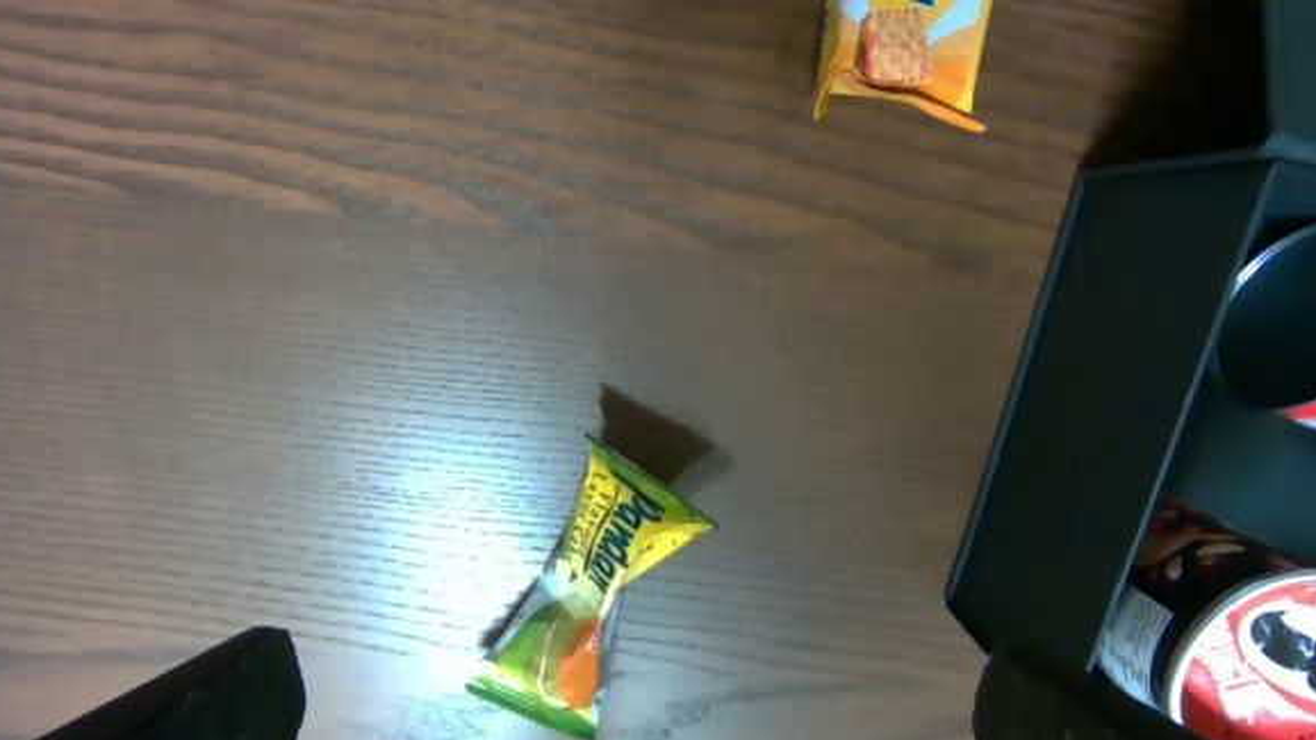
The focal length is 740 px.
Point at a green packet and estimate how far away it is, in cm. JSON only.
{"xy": [631, 524], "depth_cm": 26.2}
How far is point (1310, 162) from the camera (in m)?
0.196
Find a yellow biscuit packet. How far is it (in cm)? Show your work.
Location: (898, 44)
Edge pixels: (820, 59), (977, 65)
Apparent span = sqrt((977 - 820)^2 + (65 - 59)^2) = 157 px
True span: about 5.1 cm
Distance = focal length * true span / apparent span = 740 * 5.1 / 157 = 24.0 cm
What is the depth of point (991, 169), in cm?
27.0
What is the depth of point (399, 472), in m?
0.290
